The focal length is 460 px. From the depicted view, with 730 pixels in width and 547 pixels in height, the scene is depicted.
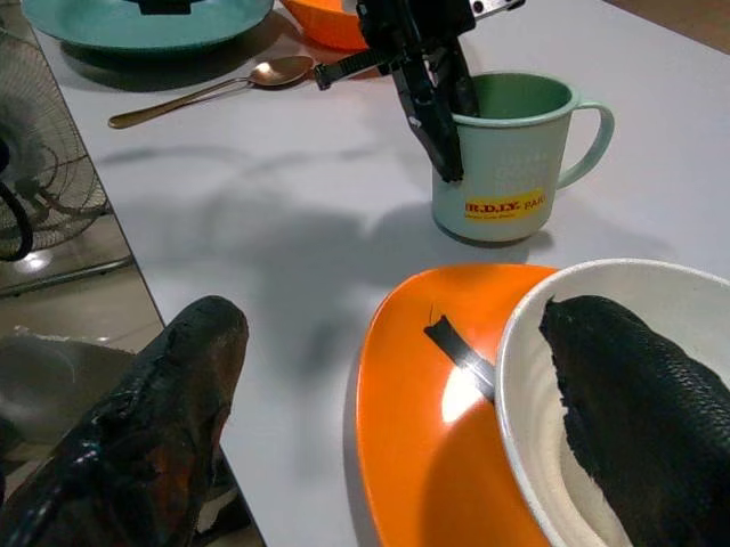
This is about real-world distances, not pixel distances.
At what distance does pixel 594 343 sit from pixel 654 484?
0.024m

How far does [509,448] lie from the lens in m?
0.152

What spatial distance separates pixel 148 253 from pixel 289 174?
115mm

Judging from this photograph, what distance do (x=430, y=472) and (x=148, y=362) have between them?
0.160m

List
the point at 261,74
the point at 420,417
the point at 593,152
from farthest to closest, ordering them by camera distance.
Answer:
the point at 261,74, the point at 593,152, the point at 420,417

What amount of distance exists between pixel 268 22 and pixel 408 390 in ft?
1.537

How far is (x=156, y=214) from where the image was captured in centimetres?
31.5

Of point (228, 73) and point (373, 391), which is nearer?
point (373, 391)

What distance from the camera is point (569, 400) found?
0.303ft

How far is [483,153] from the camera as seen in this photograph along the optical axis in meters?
0.247

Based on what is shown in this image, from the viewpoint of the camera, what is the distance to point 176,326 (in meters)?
0.082

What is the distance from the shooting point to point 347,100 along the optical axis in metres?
0.419

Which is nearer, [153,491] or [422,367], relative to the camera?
[153,491]

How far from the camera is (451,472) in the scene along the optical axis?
0.201 m

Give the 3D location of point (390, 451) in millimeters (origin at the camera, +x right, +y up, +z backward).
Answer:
(11, -80, -202)

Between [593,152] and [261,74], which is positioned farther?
[261,74]

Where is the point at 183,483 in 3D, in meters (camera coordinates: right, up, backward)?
(-0.026, -0.031, -0.067)

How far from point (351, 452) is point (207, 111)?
0.320 m

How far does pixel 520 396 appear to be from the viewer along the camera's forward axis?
190mm

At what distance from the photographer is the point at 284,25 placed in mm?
517

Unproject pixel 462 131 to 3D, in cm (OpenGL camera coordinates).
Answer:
(5.2, 7.3, -24.3)

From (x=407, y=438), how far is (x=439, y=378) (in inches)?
1.41

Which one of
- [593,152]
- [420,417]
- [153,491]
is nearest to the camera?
[153,491]
